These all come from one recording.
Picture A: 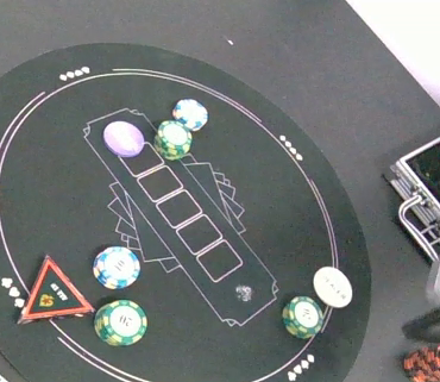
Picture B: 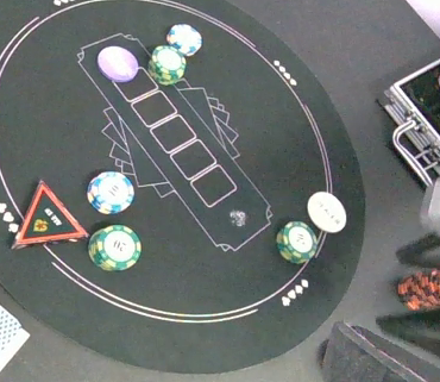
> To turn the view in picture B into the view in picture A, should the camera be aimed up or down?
Up
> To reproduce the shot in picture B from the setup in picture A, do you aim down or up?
Down
